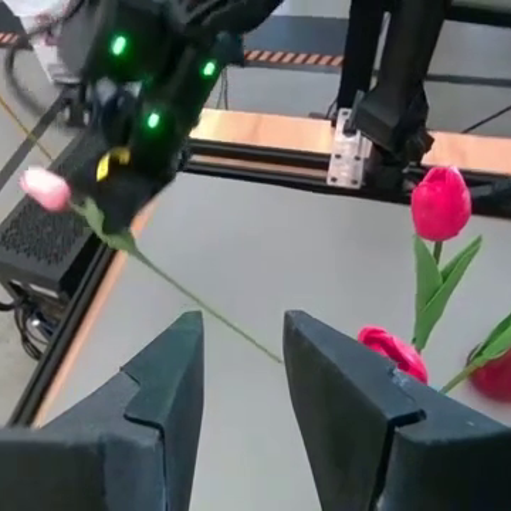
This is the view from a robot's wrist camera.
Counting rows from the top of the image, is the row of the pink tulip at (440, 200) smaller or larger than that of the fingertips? The row number is smaller for the pink tulip at (440, 200).
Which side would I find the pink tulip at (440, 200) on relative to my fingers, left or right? Right, no doubt.
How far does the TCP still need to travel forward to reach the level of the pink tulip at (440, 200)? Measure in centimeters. Estimated 16cm.
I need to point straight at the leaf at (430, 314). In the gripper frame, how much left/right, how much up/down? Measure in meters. Shift 0.15m to the right and 0.09m down.
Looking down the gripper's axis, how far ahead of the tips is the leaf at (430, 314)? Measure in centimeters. Roughly 20cm ahead of the tips.
